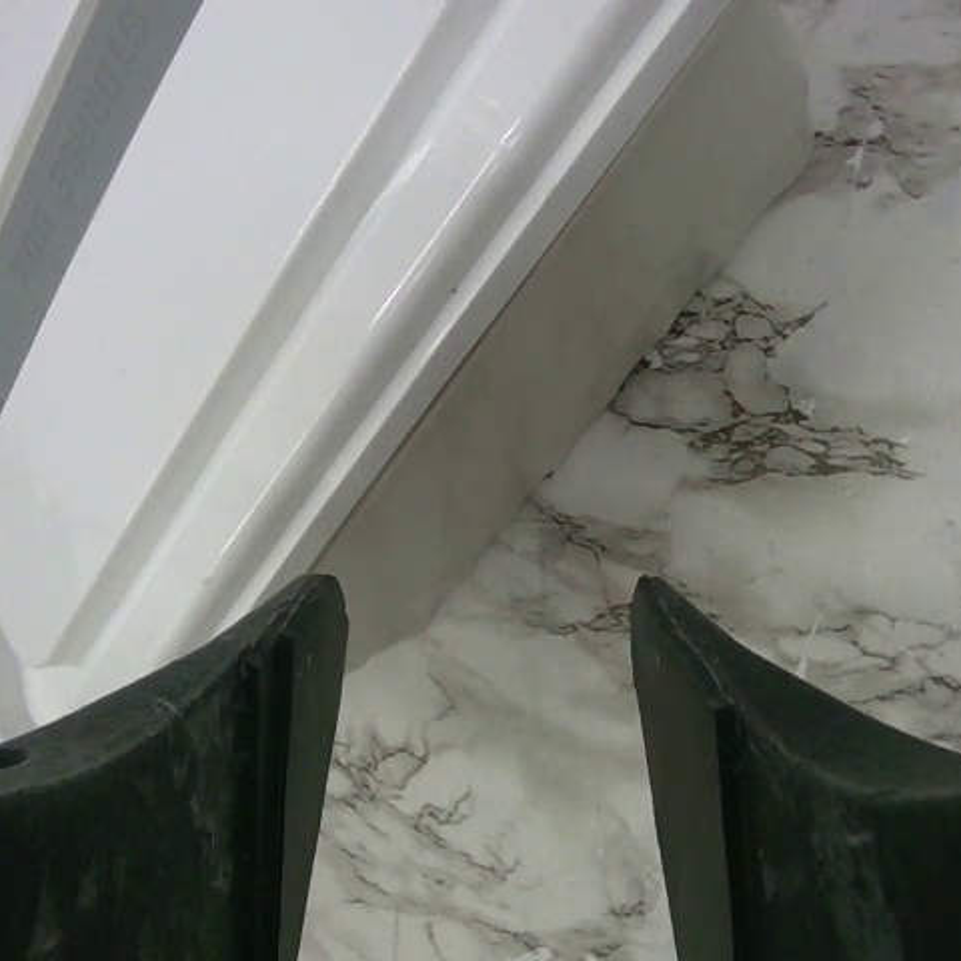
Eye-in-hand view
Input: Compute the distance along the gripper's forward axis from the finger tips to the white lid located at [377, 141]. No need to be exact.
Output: 7 cm
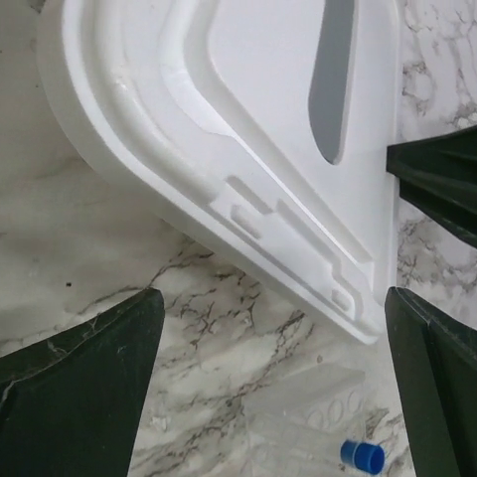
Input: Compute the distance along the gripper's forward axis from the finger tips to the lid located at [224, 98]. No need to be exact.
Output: 4 cm
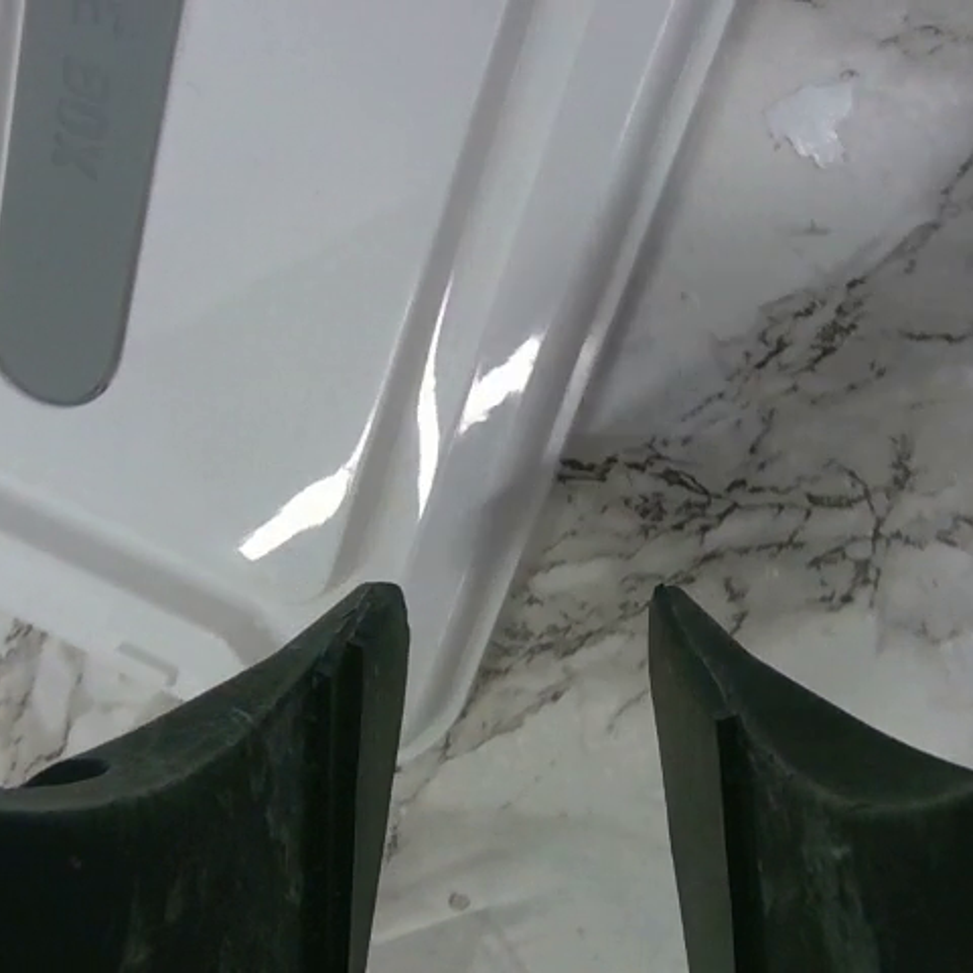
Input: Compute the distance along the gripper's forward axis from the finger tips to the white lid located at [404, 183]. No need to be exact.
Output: 7 cm
